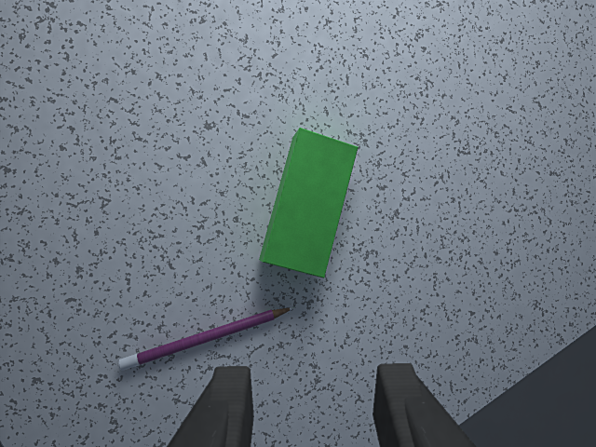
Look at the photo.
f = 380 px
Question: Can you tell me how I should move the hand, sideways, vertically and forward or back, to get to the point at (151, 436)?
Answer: You'd move 10.9 centimeters left, 17.1 centimeters down and 12.0 centimeters forward.

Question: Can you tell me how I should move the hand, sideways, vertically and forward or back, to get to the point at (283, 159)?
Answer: You'd move 1.3 centimeters left, 0.7 centimeters up and 22.3 centimeters forward.

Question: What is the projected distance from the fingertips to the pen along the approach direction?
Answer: Estimated 14.8 centimeters.

